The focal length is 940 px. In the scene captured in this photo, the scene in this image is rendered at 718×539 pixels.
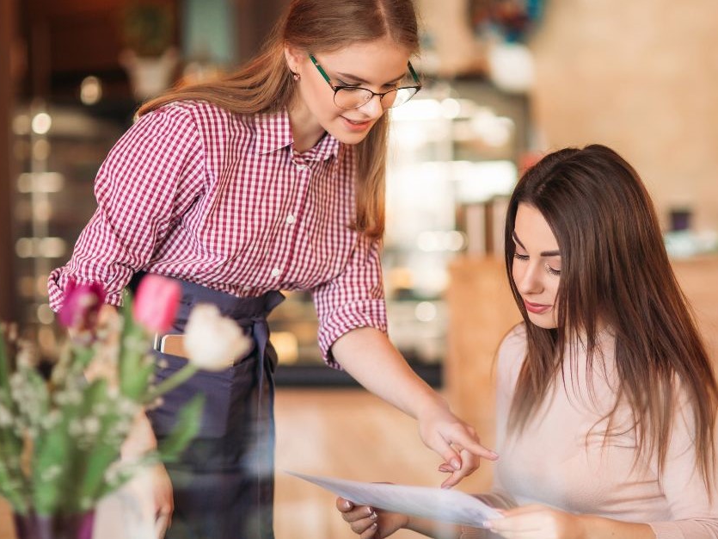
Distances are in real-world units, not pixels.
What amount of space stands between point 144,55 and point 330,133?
16.0 feet

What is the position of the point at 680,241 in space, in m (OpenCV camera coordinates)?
(1.56, -0.14, 4.60)

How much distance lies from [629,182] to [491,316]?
360 centimetres

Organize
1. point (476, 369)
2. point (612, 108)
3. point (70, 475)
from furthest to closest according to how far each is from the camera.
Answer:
point (612, 108) > point (476, 369) > point (70, 475)

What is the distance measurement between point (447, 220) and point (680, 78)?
1677mm

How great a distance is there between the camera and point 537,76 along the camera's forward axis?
6109 mm

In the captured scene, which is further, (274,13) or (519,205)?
(274,13)

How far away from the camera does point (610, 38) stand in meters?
5.96

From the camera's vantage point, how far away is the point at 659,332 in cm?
144

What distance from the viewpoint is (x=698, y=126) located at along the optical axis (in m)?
5.80

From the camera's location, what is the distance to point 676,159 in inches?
230

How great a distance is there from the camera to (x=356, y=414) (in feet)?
17.4

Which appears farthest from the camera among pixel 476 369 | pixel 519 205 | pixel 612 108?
pixel 612 108

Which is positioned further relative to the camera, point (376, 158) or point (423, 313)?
point (423, 313)

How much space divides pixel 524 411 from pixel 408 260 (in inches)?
177

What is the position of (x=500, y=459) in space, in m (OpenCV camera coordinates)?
(0.24, 0.33, 1.62)

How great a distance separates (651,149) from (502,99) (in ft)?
3.19

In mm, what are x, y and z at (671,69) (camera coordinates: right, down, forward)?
(1943, -1241, 5874)

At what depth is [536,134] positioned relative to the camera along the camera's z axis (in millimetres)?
5945

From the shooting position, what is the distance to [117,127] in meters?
6.22

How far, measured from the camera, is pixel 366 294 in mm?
1693

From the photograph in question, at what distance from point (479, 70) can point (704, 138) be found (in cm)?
143

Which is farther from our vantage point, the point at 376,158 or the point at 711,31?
the point at 711,31
